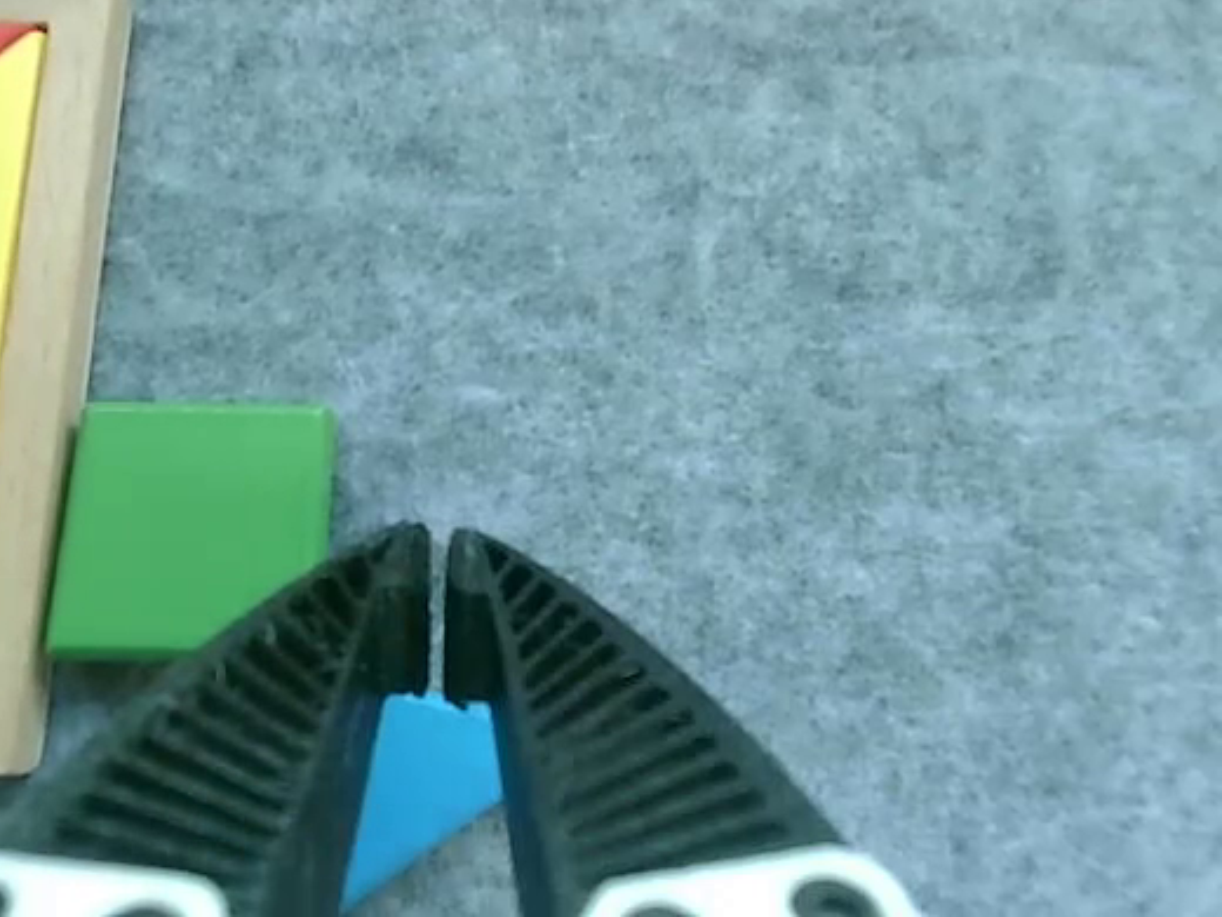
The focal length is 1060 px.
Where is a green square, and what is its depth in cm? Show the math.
Location: (191, 525)
Edges: (61, 530), (327, 534)
Apparent size = √((327 − 61)² + (534 − 530)²) = 266 px
True size ≈ 3.6 cm
Depth = focal length × true size ÷ apparent size = 1060 × 3.6 ÷ 266 = 14.3 cm
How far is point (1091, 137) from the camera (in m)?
0.171
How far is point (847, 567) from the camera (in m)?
0.151
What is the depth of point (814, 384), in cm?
16.0
